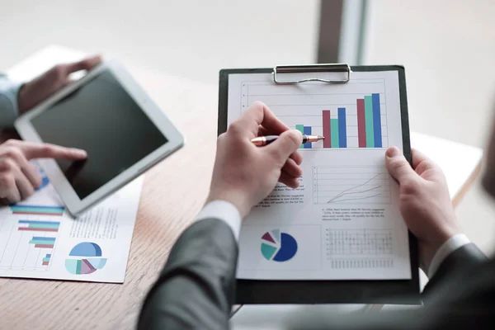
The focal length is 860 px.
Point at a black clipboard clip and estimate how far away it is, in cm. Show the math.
Location: (311, 70)
Edges: (272, 74), (350, 71)
Size in the image = √((350 - 272)² + (74 - 71)²) = 78 px
Actual size ≈ 10.1 cm
Depth = focal length · actual size / size in the image = 860 · 10.1 / 78 = 111.4 cm
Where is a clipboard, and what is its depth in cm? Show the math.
Location: (327, 286)
Edges: (307, 65), (340, 303)
Size in the image = √((340 - 307)² + (303 - 65)²) = 240 px
Actual size ≈ 28.1 cm
Depth = focal length · actual size / size in the image = 860 · 28.1 / 240 = 100.7 cm
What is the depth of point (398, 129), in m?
1.08
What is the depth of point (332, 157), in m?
1.08
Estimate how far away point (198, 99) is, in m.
1.40
